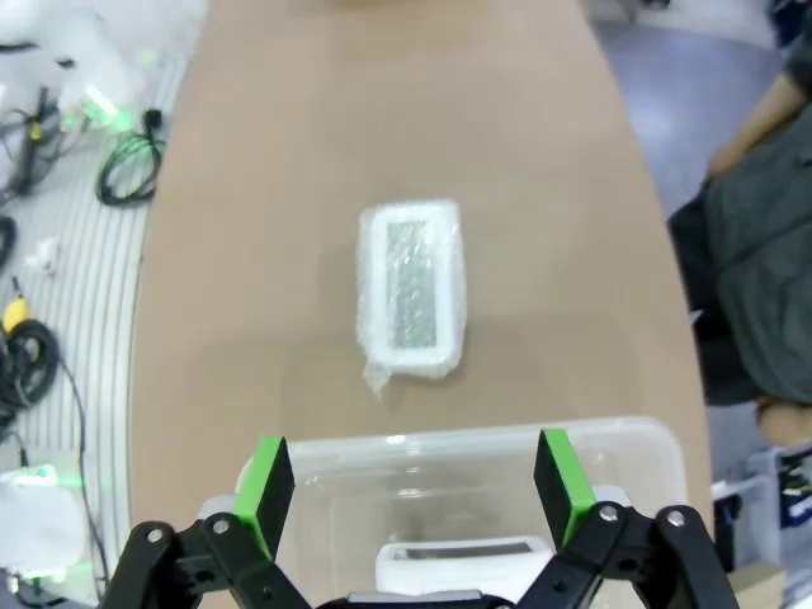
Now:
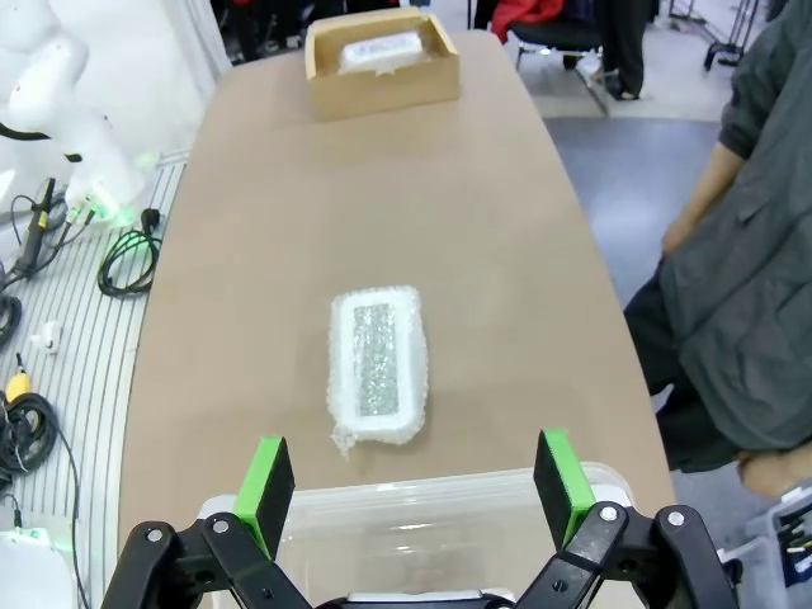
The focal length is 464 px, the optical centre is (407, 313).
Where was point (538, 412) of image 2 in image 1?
[578, 349]
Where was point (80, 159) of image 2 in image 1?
[73, 64]
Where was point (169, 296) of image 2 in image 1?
[174, 210]
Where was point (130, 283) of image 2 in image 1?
[130, 191]
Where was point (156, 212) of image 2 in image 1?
[159, 113]
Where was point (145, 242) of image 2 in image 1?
[146, 147]
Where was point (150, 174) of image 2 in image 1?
[152, 72]
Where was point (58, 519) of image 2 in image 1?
[65, 453]
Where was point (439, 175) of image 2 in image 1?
[477, 75]
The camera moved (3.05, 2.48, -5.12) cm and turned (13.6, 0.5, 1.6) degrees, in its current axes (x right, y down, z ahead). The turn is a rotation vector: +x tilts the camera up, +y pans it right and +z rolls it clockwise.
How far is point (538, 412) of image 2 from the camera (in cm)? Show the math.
Match in image 1: (578, 349)
Lens distortion: too large to triangulate
Depth by eye: about 45.1 cm
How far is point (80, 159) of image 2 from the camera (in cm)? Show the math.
Match in image 1: (73, 64)
Lens distortion: too large to triangulate
Depth by eye: about 74.5 cm
